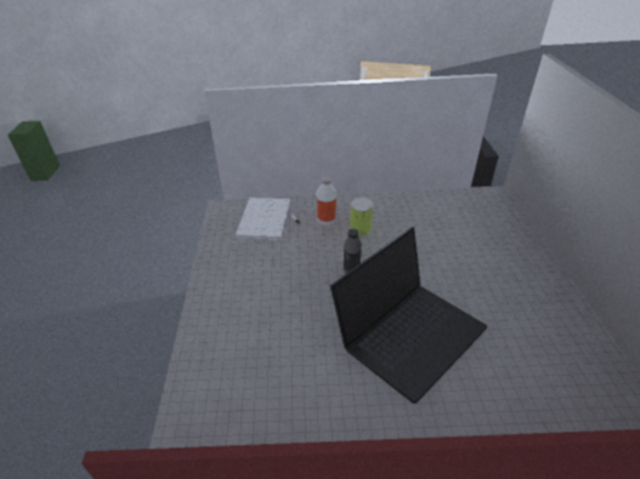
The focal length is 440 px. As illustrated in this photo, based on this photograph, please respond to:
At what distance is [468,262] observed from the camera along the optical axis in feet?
4.566

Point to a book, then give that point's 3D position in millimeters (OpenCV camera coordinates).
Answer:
(264,218), at (-198, -73, 1561)

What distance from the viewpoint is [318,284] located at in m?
1.323

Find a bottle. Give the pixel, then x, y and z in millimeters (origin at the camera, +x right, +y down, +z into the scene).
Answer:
(351,251), at (92, 36, 1291)

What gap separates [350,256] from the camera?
1.304 m

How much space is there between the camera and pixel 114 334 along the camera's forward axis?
2.187 m

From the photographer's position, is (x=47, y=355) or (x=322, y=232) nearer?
(x=322, y=232)

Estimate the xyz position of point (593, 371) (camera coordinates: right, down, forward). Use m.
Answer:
(0.653, 0.317, 1.086)

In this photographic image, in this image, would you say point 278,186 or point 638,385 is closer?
point 638,385

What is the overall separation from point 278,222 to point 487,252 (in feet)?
2.270

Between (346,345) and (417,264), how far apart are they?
0.316 m

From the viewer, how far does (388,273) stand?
1.174m

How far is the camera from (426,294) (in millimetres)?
1272

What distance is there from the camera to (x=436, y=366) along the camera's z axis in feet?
3.554

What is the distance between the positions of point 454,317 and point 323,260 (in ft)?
1.410

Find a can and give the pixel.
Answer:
(361,215)

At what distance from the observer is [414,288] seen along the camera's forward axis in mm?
1280

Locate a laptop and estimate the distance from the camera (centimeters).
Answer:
[401,320], 119.5 centimeters

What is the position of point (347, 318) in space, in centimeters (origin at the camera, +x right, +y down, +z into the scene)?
(6.9, 19.7, 110.2)

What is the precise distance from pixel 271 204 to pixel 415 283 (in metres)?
0.630

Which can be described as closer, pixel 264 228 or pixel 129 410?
pixel 264 228
